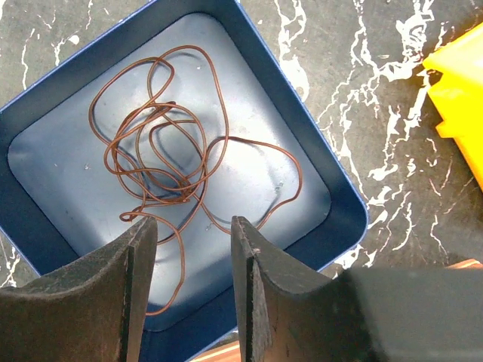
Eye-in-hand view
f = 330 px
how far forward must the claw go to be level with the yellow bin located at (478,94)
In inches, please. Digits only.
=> 3.4
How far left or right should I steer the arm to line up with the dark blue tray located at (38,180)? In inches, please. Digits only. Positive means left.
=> 4.5
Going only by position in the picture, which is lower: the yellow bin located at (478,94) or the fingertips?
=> the fingertips
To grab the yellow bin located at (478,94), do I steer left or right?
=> right
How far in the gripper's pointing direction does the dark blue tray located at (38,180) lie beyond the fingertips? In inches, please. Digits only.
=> 2.9
